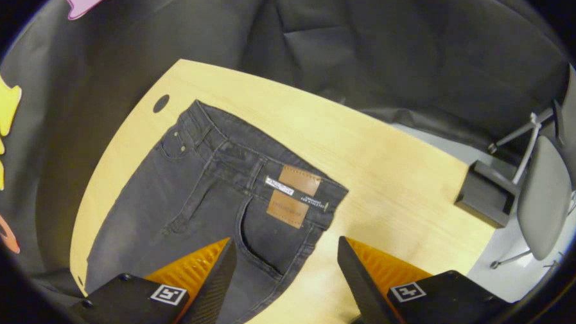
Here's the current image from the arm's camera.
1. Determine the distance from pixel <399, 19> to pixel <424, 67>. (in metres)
Roughly 0.26 m in a straight line.
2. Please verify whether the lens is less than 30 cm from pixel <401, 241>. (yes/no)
yes
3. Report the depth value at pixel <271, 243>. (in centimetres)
That's 20 cm.
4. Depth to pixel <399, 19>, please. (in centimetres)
That's 45 cm.
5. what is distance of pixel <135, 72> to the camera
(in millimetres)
Close to 434 mm.
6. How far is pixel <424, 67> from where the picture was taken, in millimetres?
Depth: 610 mm.
